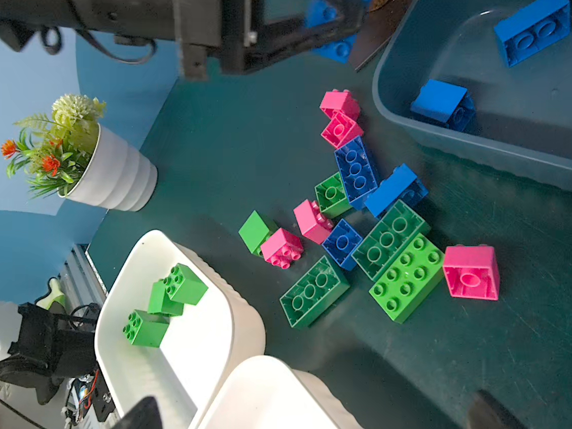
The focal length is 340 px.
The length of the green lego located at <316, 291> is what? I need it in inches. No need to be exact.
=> Roughly 3 inches.
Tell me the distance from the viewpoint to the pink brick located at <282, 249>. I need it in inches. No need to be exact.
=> Roughly 14 inches.
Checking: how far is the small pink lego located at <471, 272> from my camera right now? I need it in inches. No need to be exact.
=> Roughly 9 inches.
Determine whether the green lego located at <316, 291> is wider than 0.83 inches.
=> Yes.
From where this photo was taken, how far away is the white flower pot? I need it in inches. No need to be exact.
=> Roughly 22 inches.
